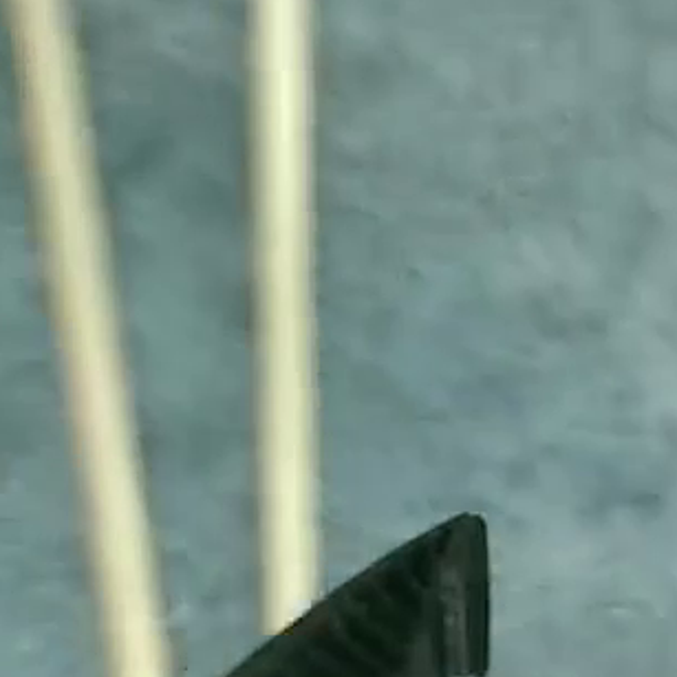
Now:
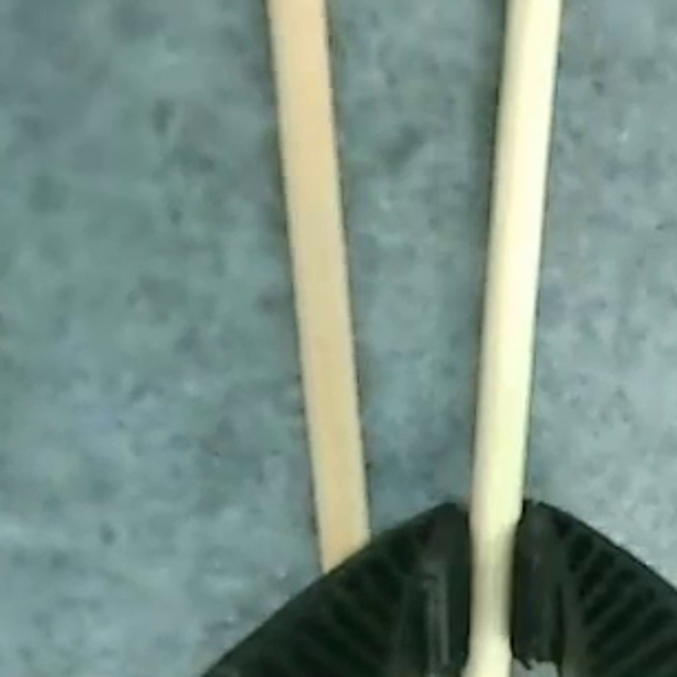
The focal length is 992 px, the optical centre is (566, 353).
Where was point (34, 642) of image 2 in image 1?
out of view
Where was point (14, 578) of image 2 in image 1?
out of view
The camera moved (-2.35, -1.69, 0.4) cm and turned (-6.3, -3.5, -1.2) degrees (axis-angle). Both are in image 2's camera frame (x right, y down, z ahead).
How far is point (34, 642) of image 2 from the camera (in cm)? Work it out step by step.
Match in image 1: out of view, so can't triangulate
Depth ≈ 12.1 cm
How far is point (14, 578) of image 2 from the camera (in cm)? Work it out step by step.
Match in image 1: out of view, so can't triangulate
Depth ≈ 12.0 cm
